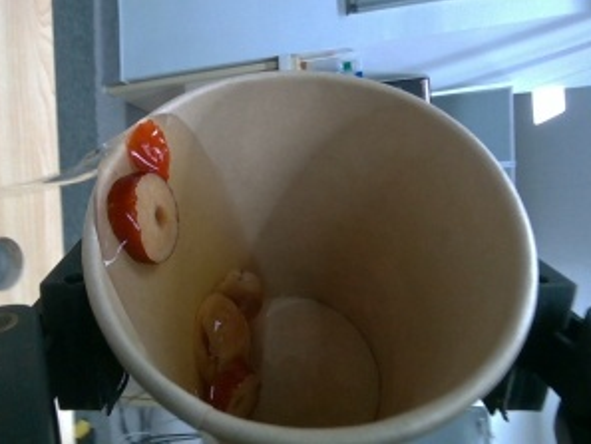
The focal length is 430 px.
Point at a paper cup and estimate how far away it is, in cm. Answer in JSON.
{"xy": [347, 198], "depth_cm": 11.8}
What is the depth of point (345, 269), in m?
0.137
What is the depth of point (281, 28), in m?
1.446
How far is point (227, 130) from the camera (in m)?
0.100
